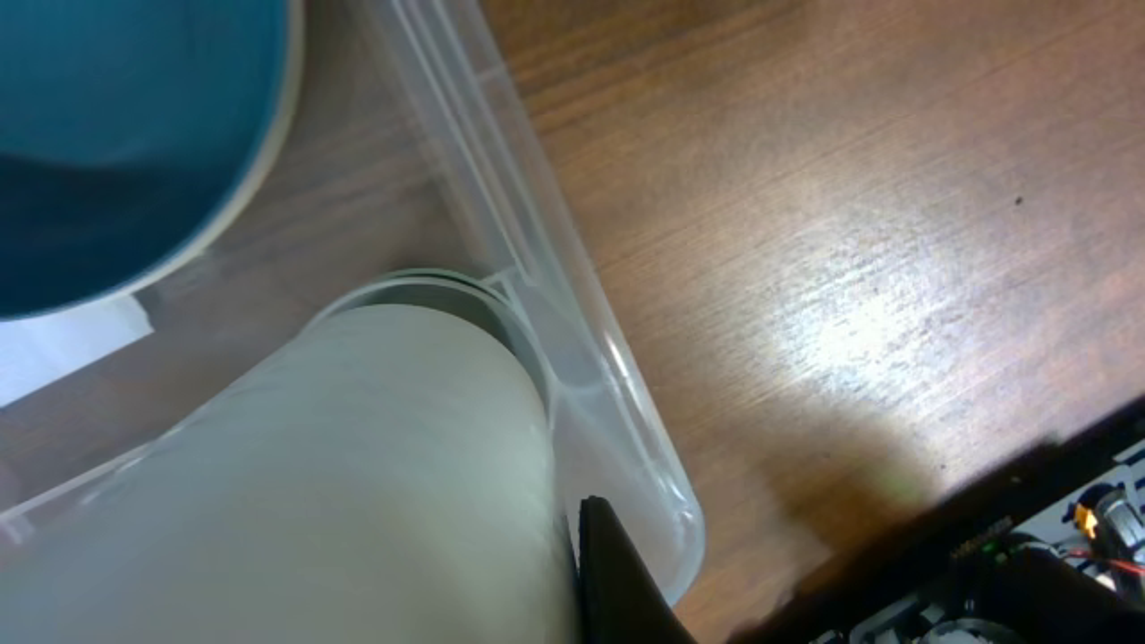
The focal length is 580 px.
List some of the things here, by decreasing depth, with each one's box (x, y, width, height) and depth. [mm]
clear plastic bin: [0, 0, 705, 603]; 256 mm
white paper: [0, 297, 152, 111]; 242 mm
blue bowl: [0, 0, 301, 318]; 216 mm

